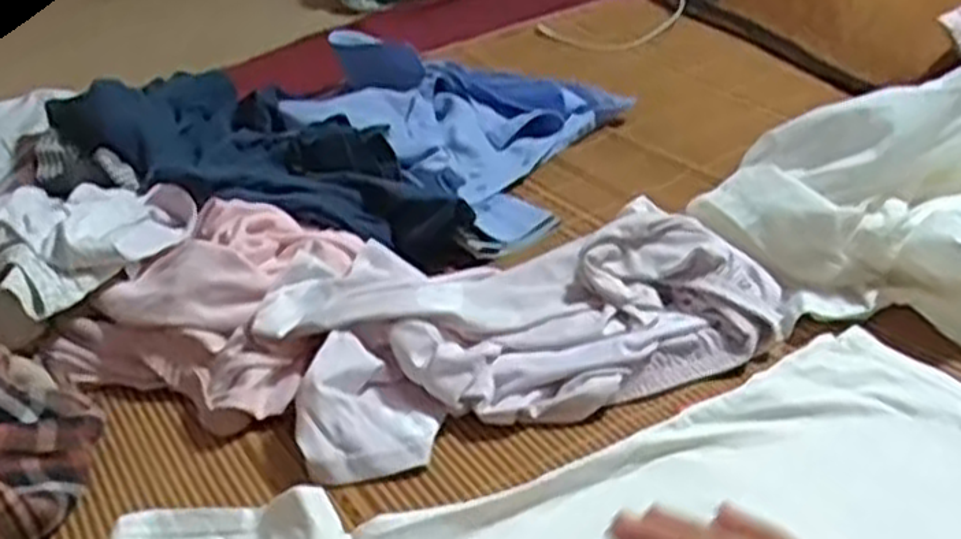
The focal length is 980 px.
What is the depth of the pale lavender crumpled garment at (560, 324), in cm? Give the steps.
Endpoints: (295, 425), (780, 285)
True span ~ 38.3 cm
Span in pixels = sqrt((780 - 295)**2 + (425 - 285)**2) = 505 px
Distance = focal length * true span / span in pixels = 980 * 38.3 / 505 = 74.3 cm
